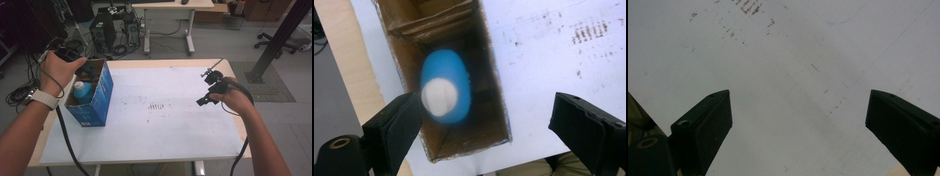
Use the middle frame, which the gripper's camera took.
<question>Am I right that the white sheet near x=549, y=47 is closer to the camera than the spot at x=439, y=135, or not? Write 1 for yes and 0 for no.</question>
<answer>0</answer>
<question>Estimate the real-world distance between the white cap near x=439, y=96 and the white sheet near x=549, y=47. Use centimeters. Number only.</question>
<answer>28.1</answer>
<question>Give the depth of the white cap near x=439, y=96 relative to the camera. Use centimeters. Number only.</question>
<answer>13.8</answer>
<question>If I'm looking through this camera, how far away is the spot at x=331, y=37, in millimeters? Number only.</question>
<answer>355</answer>
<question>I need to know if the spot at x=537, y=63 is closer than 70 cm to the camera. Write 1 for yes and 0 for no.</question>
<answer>1</answer>
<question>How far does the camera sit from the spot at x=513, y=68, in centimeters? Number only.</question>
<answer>33.1</answer>
